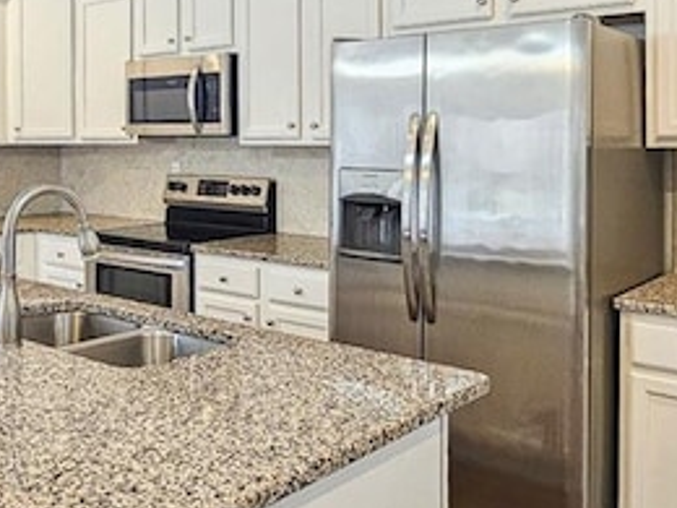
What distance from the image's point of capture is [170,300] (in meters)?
3.92

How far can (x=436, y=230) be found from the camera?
2.90m

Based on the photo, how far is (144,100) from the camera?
14.4ft

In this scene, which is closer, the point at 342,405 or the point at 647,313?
the point at 342,405

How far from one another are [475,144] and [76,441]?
1797 mm

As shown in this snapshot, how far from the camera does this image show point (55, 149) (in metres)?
5.46

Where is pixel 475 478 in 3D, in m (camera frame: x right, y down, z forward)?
(0.42, 0.71, 2.93)

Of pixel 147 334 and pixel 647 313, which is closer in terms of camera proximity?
pixel 147 334

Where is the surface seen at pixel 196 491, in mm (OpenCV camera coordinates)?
(-186, 308, 1148)

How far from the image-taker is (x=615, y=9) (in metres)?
2.97

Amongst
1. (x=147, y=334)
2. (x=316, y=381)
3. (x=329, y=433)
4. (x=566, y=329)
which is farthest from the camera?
(x=566, y=329)

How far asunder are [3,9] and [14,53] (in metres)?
0.24

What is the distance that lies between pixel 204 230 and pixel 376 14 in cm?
141

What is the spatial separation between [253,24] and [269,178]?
75 centimetres

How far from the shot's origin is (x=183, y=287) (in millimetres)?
3875

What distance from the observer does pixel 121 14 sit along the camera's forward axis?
14.9 ft

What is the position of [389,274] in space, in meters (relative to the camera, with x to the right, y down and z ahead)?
(0.16, 0.07, 3.06)

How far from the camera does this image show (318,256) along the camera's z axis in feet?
11.9

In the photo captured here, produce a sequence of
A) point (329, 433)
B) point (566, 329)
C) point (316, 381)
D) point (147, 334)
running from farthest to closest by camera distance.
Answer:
1. point (566, 329)
2. point (147, 334)
3. point (316, 381)
4. point (329, 433)

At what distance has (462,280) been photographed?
2881 millimetres

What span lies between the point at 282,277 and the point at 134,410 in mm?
2136

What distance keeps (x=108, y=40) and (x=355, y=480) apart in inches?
145
